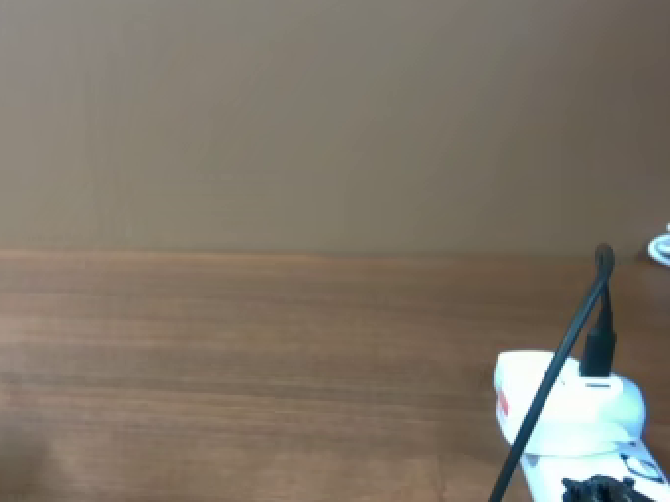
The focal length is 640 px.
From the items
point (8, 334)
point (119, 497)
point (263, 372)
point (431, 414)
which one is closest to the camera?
point (119, 497)

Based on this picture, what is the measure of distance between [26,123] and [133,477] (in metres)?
0.393

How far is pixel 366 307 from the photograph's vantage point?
550 millimetres

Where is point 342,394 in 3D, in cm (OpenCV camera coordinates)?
(0.5, 9.7, 43.4)

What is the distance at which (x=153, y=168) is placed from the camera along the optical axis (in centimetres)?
61.2

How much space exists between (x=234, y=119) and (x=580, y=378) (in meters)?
0.380

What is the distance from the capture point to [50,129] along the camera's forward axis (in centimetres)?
59.4

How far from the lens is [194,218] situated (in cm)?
63.4

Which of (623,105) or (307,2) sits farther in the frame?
(623,105)

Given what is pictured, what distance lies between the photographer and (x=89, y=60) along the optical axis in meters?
0.570

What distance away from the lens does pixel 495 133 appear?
1.990 ft

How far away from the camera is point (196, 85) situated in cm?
58.1

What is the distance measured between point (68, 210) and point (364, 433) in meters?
0.400

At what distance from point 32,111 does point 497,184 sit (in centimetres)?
44.6

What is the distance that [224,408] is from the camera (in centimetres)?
41.3

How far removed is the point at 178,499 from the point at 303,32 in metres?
0.401

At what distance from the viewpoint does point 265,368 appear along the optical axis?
1.500 ft

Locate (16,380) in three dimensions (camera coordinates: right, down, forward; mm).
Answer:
(-225, 92, 430)

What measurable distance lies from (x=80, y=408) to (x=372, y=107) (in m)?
0.361

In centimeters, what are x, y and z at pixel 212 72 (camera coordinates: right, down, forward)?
(-11.2, -16.2, 57.7)

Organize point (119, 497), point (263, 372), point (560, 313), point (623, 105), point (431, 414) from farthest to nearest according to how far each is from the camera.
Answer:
1. point (623, 105)
2. point (560, 313)
3. point (263, 372)
4. point (431, 414)
5. point (119, 497)

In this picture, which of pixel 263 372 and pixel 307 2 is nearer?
pixel 263 372

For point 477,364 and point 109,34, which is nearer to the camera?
point 477,364
